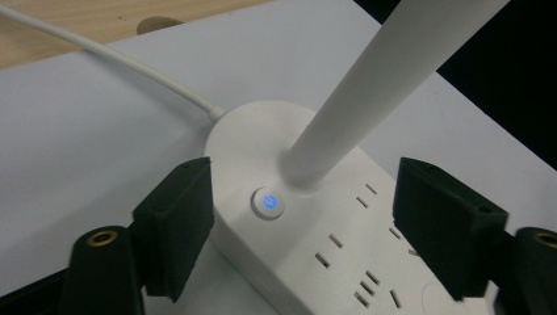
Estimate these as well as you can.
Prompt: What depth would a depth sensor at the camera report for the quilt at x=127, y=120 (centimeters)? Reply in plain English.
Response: I don't see any quilt in this image.

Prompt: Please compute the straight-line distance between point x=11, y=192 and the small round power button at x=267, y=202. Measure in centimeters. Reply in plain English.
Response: About 11.4 centimetres apart.

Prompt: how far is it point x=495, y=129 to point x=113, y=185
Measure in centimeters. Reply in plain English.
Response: About 39.0 centimetres apart.

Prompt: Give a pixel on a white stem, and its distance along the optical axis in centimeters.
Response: x=388, y=79, 9.0 centimetres

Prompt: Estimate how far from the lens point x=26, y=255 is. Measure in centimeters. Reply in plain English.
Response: Roughly 11.6 centimetres.

